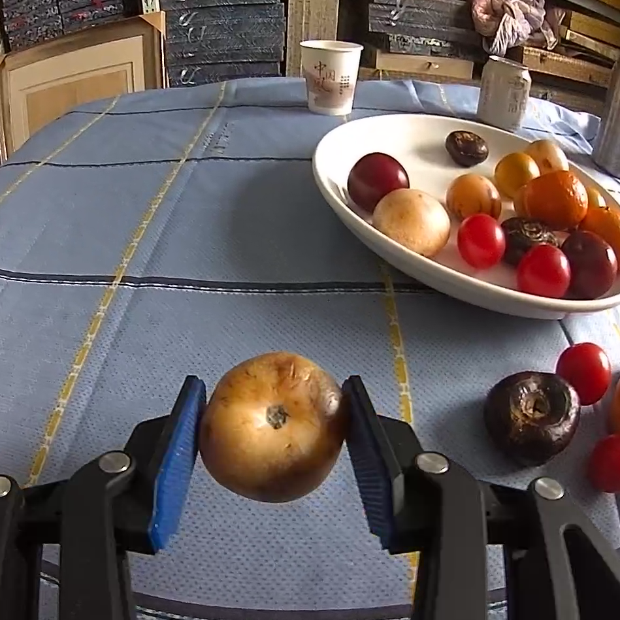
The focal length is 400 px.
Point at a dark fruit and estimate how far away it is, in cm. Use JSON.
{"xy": [530, 410], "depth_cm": 13.6}
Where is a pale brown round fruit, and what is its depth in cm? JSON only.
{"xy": [272, 430], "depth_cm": 10.0}
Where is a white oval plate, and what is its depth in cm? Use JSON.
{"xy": [413, 139], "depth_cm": 33.5}
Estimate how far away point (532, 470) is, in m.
0.13
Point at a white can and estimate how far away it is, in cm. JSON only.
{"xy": [504, 80], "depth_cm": 37.8}
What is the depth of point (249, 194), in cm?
29.7
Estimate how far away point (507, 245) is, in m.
0.21
